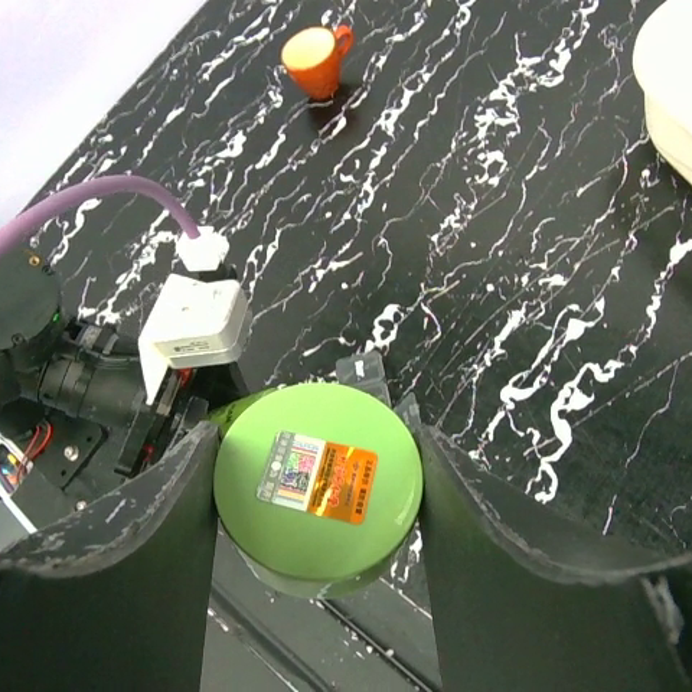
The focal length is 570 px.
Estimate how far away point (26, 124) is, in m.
0.74
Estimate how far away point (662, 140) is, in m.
0.47
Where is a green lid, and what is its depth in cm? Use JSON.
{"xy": [300, 547], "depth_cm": 12.0}
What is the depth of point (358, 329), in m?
0.52
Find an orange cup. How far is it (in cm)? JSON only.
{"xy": [313, 54], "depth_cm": 61.2}
